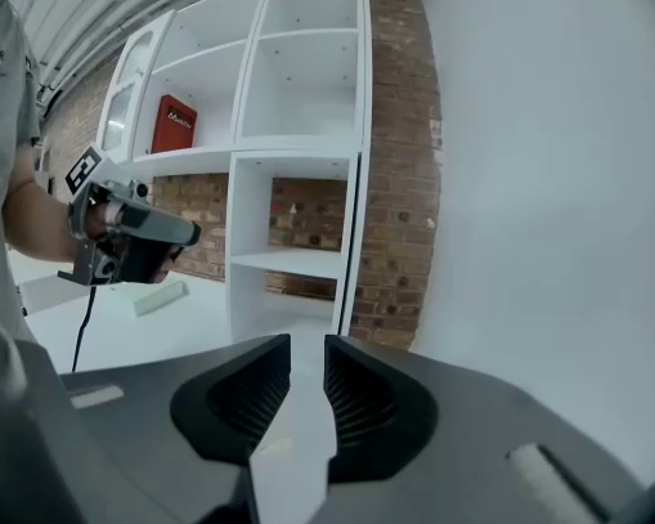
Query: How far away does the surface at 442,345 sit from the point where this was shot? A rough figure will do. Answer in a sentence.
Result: The surface at 442,345 sits 550 millimetres from the camera.
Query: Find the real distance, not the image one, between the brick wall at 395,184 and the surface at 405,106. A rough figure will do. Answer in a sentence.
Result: The actual distance between the brick wall at 395,184 and the surface at 405,106 is close to 309 millimetres.
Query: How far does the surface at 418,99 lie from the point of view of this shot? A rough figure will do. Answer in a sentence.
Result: In this image, the depth of the surface at 418,99 is roughly 551 millimetres.
